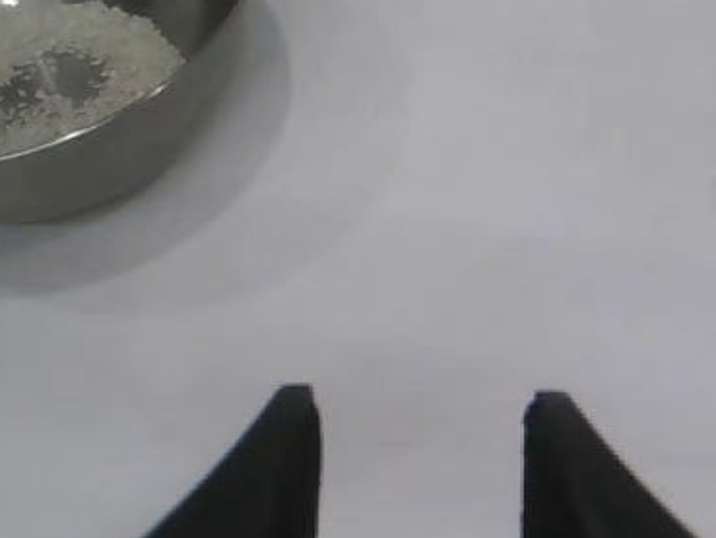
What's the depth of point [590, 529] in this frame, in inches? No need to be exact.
4

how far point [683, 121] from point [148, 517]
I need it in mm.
207

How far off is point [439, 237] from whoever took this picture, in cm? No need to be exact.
31

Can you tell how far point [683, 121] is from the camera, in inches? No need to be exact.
13

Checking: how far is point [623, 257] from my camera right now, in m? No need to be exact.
0.30

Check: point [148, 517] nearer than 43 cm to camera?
Yes

